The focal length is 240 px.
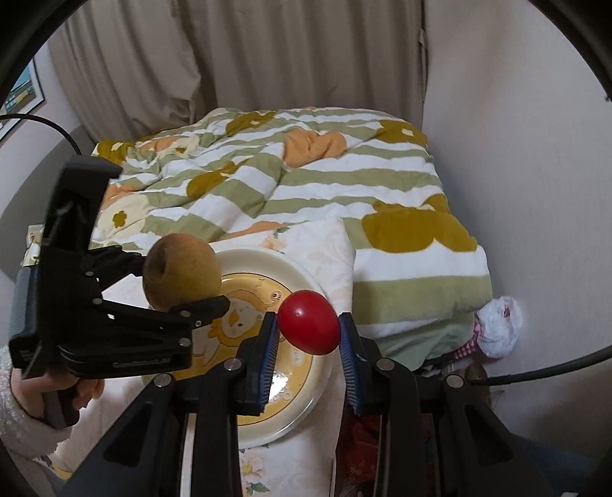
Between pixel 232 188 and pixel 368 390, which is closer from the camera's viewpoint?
pixel 368 390

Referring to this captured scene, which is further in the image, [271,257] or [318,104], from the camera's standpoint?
[318,104]

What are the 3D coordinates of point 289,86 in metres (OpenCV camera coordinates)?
(-0.090, -0.921, 0.980)

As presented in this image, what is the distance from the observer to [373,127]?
2.481ft

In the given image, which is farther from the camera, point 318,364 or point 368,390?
point 318,364

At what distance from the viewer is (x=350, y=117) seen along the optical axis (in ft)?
2.83

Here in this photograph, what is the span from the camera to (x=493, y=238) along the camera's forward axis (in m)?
0.53

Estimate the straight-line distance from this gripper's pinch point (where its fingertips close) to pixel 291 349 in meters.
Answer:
0.09

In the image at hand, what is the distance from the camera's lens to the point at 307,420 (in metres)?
0.17

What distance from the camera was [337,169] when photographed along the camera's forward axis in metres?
0.66

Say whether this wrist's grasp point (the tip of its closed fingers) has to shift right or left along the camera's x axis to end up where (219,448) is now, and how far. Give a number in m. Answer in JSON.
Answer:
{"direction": "left", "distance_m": 0.022}

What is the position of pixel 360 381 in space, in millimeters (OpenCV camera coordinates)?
(18, 40, 69)

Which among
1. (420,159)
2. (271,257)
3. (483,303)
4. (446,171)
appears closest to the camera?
(271,257)

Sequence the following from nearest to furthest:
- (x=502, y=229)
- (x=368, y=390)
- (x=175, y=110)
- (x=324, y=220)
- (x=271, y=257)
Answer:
1. (x=368, y=390)
2. (x=271, y=257)
3. (x=324, y=220)
4. (x=502, y=229)
5. (x=175, y=110)

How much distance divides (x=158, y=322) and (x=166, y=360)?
23mm

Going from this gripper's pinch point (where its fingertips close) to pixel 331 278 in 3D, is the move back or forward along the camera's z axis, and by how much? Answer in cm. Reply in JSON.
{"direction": "forward", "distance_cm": 11.1}

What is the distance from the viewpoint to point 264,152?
659mm

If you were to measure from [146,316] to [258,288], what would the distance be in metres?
0.14

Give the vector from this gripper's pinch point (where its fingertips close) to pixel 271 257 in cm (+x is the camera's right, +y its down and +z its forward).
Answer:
(-3.8, -4.0, 10.8)

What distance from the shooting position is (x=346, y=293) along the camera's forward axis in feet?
0.75

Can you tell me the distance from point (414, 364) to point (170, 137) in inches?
51.59

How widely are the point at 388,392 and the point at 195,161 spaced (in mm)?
944

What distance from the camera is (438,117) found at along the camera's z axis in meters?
0.75

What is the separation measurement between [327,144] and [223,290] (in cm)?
63.2

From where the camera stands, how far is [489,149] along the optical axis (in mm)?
476

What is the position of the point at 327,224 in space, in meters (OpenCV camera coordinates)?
(0.025, -0.045, 0.282)

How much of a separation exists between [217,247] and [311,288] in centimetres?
17.2
